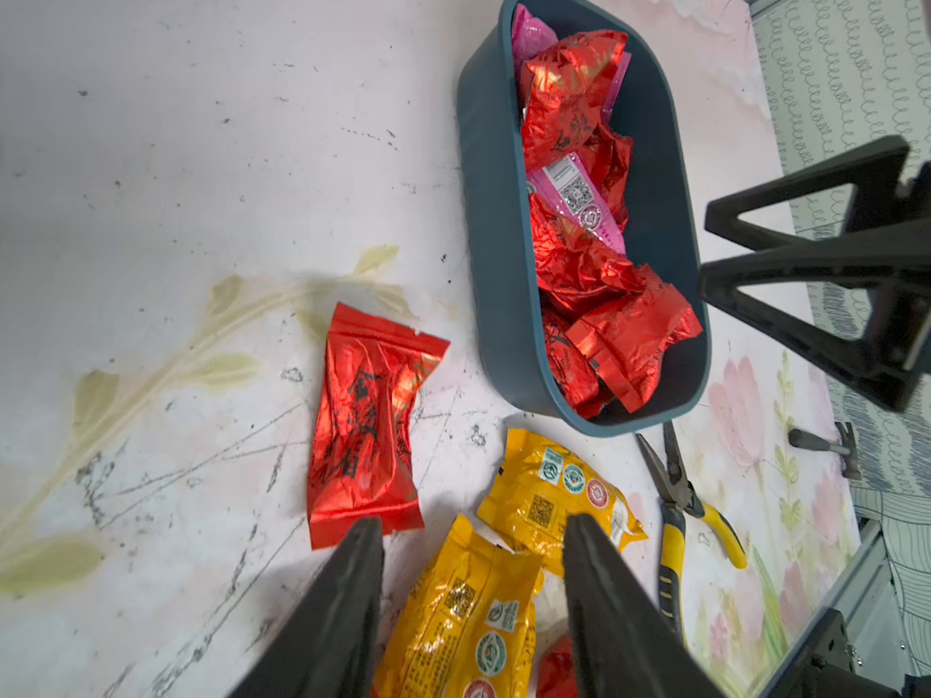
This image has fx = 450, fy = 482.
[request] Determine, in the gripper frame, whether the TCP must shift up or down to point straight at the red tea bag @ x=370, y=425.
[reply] down
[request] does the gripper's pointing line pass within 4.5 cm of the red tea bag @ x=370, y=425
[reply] no
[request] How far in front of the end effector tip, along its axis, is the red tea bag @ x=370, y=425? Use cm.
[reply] 9.7 cm
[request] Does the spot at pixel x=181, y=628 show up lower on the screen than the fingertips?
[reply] yes
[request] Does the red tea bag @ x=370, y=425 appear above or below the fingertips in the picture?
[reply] above
